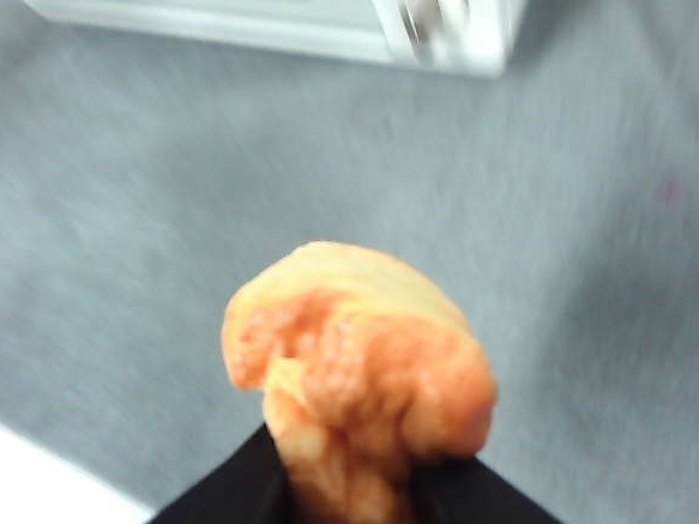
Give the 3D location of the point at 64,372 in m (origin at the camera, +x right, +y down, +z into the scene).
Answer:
(-0.186, 0.072, 0.354)

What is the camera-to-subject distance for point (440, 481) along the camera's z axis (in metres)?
0.08

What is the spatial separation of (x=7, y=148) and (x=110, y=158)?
0.10m

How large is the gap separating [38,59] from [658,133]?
44.8 cm

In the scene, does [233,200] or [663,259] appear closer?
[663,259]

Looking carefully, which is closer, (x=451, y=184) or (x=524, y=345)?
(x=524, y=345)

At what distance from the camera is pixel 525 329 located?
0.28 metres

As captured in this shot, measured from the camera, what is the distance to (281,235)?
333 millimetres

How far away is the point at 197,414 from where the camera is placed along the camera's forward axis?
1.045 feet

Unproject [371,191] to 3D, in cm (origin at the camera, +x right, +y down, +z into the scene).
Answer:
(1.3, -4.2, 32.3)

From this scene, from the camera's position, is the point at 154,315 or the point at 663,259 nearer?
the point at 663,259

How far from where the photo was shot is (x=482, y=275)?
290 millimetres

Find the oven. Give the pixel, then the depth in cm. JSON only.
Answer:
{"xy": [317, 17], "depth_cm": 30.8}

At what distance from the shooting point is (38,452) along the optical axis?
34.3 cm

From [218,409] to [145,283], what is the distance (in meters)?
0.10

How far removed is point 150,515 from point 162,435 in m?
0.04

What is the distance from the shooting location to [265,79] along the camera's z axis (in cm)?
36.4

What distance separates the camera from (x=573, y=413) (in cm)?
26.0

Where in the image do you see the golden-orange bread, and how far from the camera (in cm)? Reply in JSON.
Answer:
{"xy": [357, 365], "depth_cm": 7.7}
